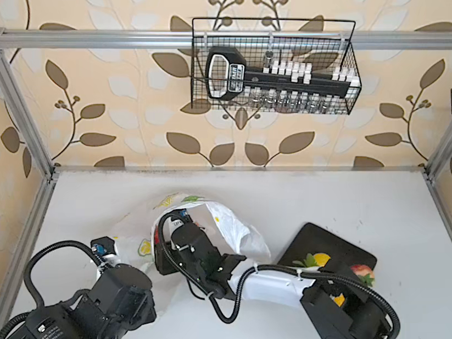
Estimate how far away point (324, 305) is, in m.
0.57
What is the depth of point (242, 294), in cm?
70.9
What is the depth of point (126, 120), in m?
1.14
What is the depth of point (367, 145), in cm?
119.9
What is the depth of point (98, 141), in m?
1.20
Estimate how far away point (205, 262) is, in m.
0.77
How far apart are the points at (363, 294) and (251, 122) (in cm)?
66.7
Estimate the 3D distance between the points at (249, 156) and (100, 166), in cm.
46.6
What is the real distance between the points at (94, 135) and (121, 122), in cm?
10.2
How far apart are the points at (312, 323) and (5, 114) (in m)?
0.94
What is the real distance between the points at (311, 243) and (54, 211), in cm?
71.9
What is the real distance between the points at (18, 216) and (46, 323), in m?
0.61
